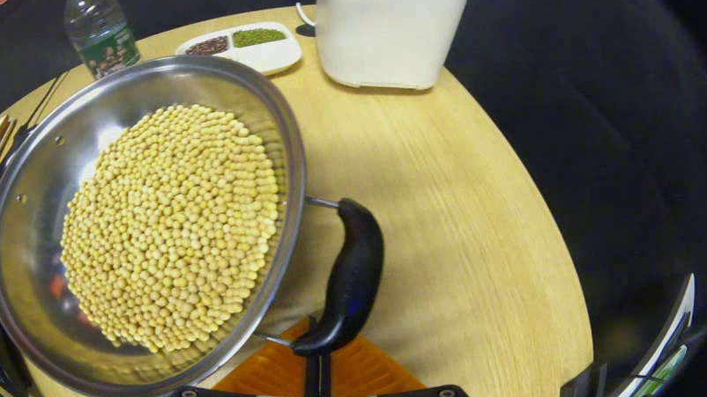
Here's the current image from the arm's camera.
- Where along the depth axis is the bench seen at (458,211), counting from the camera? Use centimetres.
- 21.1 centimeters
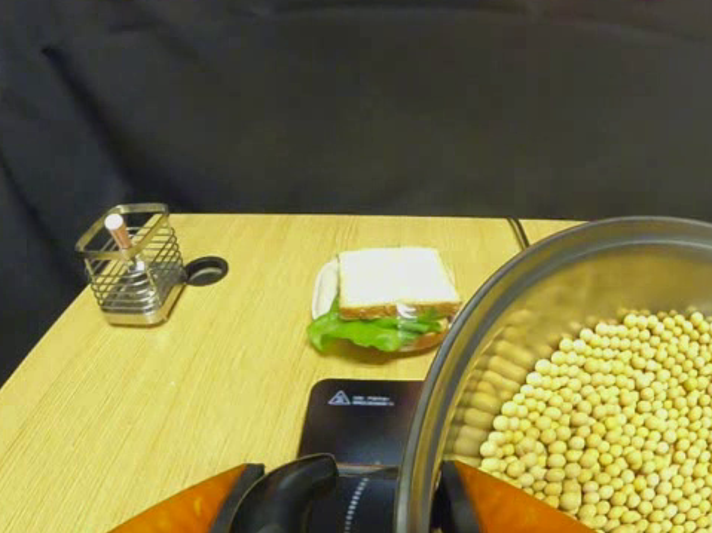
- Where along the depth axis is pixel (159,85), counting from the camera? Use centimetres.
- 53.5 centimeters
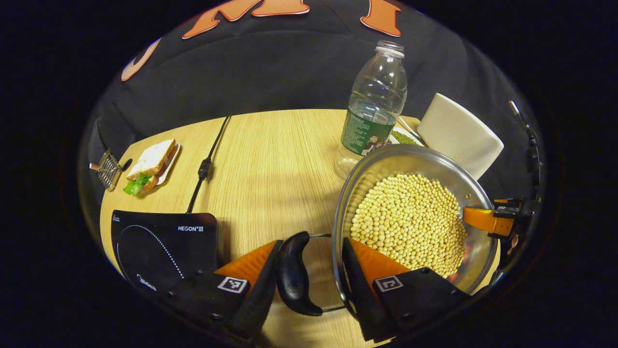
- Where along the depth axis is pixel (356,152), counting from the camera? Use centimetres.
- 18.7 centimeters
